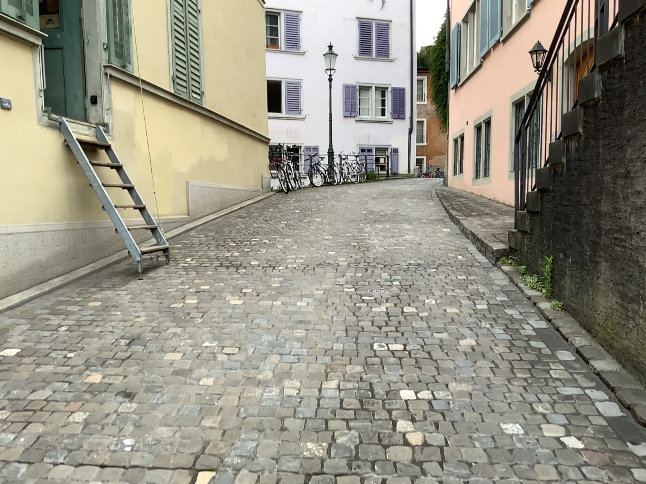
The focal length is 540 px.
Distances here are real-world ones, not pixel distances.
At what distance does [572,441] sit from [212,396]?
1699 mm

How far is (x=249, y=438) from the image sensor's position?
7.73ft

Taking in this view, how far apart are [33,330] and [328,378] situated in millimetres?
2123

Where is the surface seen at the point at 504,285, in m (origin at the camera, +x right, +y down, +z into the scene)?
(1.62, 0.37, 4.66)

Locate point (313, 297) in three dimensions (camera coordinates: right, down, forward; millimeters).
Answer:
(-38, 443, 4297)

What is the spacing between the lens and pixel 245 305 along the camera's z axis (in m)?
4.12

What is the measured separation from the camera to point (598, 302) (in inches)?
129

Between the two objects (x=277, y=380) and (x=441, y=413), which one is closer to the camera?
(x=441, y=413)

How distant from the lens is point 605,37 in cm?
312

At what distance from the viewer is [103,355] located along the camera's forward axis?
3186 mm

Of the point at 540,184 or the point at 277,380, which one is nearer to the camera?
the point at 277,380

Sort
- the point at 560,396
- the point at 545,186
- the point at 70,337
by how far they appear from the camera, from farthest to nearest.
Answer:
the point at 545,186
the point at 70,337
the point at 560,396

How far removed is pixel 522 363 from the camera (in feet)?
10.2

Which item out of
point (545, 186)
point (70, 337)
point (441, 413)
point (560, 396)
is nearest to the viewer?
point (441, 413)

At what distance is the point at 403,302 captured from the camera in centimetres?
416

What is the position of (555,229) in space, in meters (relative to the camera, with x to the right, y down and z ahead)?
(1.76, -0.10, 3.99)

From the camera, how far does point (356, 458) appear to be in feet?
7.28

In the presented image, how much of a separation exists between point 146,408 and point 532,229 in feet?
11.1

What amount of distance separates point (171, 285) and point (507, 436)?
3138mm

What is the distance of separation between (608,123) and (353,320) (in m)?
2.02

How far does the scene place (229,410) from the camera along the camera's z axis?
8.48 feet

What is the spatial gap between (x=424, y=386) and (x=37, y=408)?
194 cm
